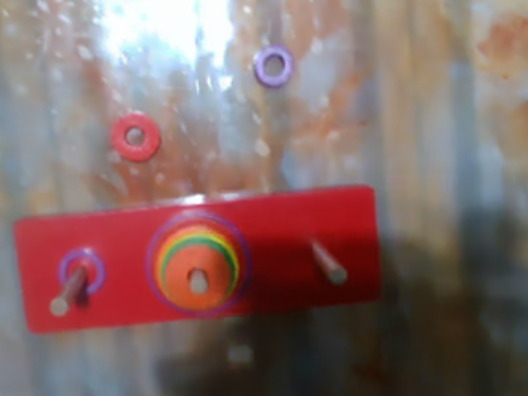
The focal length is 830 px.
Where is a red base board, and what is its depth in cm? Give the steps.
Pixel: (326, 214)
Edges: (20, 275), (377, 243)
Apparent size = √((377 - 20)² + (275 - 243)²) = 358 px
True size ≈ 18.0 cm
Depth = focal length · true size / apparent size = 830 · 18.0 / 358 = 41.7 cm
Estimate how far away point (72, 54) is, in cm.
40.8
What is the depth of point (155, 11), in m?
0.404
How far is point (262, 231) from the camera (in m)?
0.414
